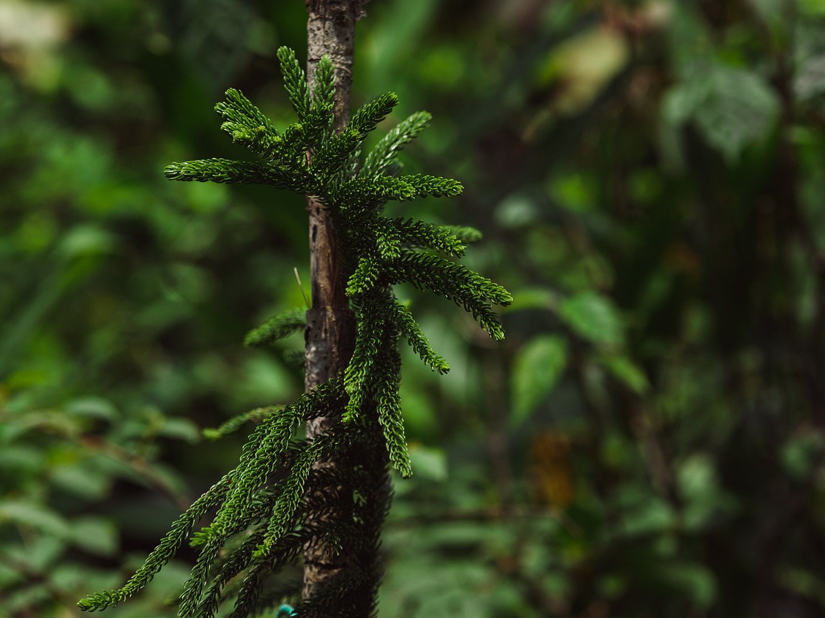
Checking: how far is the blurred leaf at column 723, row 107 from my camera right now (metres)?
1.397
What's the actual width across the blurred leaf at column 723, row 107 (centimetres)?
10.2
